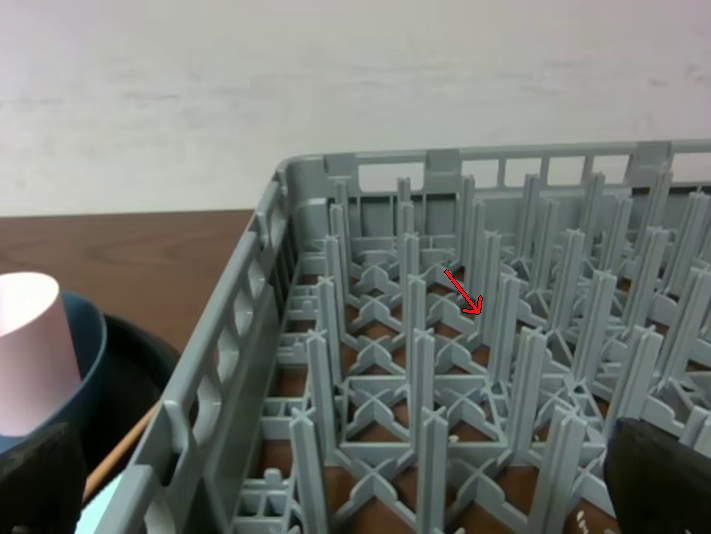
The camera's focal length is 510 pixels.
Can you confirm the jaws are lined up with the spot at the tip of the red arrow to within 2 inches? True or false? False
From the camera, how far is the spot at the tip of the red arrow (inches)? 14.6 inches
